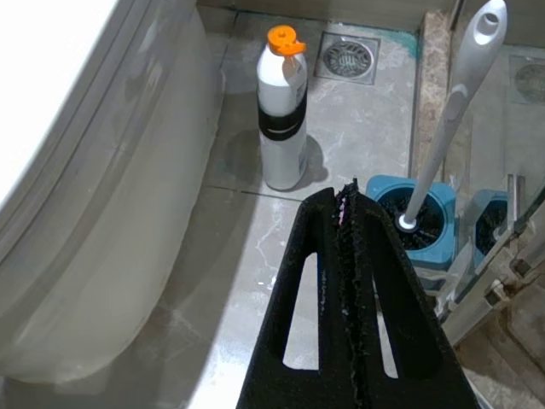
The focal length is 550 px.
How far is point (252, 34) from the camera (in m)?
0.935
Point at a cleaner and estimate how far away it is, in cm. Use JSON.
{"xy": [282, 119], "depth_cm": 64.9}
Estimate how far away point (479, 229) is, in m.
0.481
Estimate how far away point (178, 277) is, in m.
0.747
